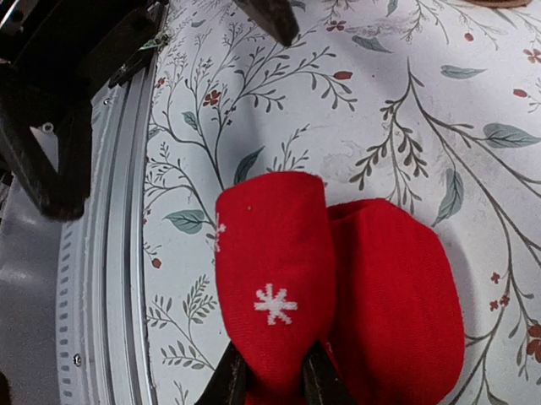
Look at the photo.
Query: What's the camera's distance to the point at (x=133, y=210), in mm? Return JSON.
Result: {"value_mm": 190}
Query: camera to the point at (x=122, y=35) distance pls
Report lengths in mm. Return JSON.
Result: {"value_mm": 101}
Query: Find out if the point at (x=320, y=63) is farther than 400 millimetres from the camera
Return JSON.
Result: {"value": false}
